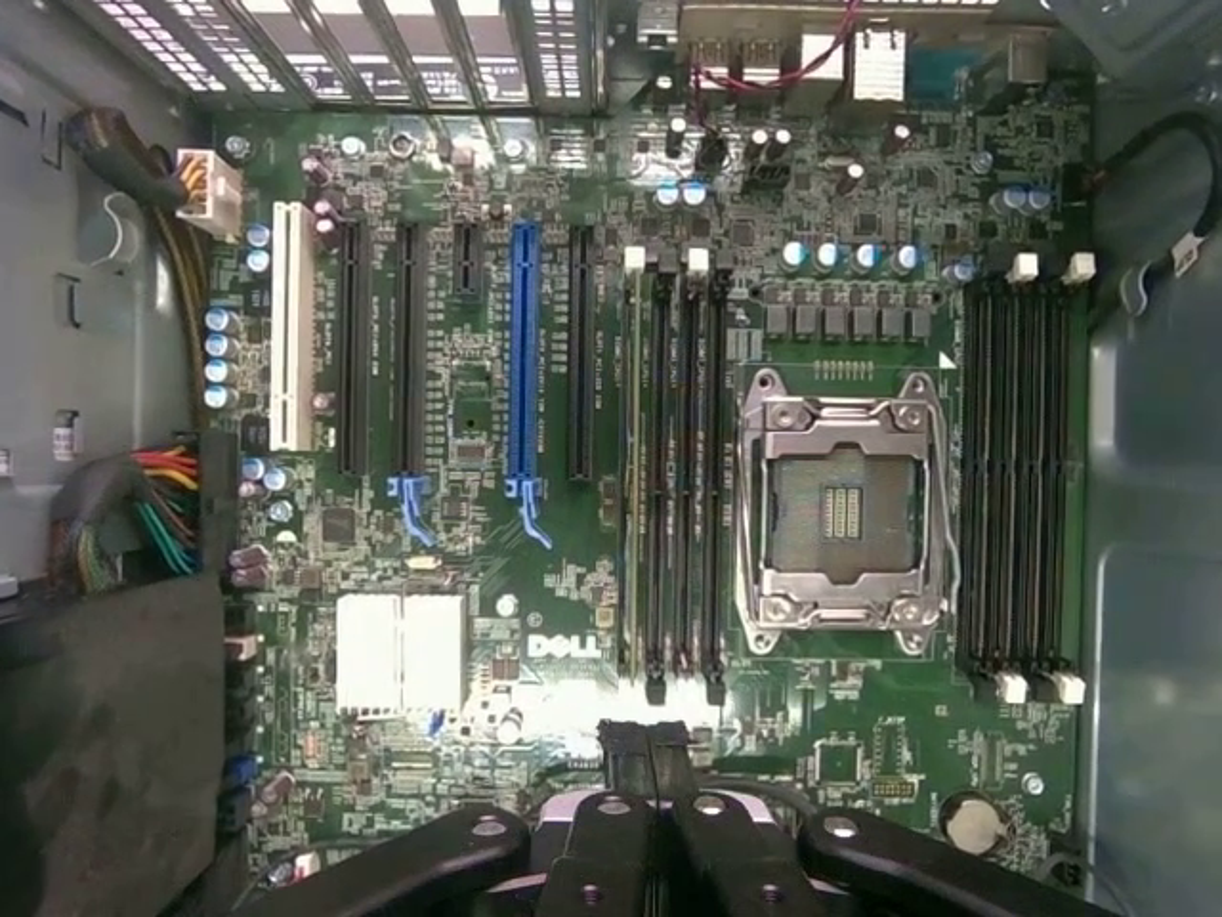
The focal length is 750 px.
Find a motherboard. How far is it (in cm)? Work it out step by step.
Position in the image: (625, 411)
Edges: (244, 457), (1080, 474)
Size in the image = √((1080 − 244)² + (474 − 457)²) = 836 px
True size ≈ 30.6 cm
Depth = focal length × true size / size in the image = 750 × 30.6 / 836 = 27.5 cm
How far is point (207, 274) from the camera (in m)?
0.270
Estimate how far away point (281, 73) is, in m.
0.248
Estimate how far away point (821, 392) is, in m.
0.275
